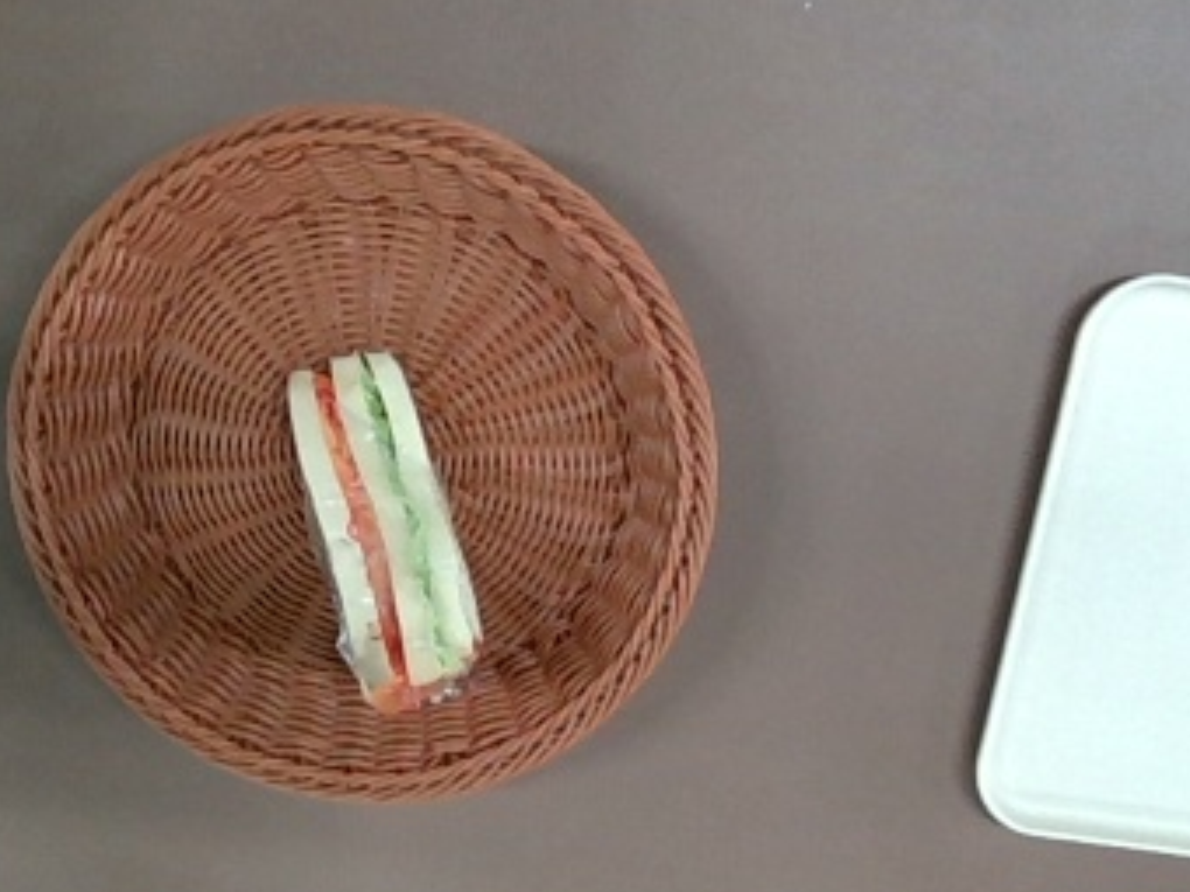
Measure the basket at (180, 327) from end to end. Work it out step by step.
True size ≈ 29.3 cm
Endpoints: (8, 454), (715, 454)
Apparent size = 715 - 8 = 707 px
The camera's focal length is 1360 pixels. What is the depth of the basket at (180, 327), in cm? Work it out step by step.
Distance = focal length * true size / apparent size = 1360 * 29.3 / 707 = 56.4 cm
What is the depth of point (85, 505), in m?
0.59
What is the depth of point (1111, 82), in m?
0.56
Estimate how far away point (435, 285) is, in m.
0.58
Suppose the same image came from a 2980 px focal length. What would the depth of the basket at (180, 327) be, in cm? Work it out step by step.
Distance = focal length * true size / apparent size = 2980 * 29.3 / 707 = 123.5 cm
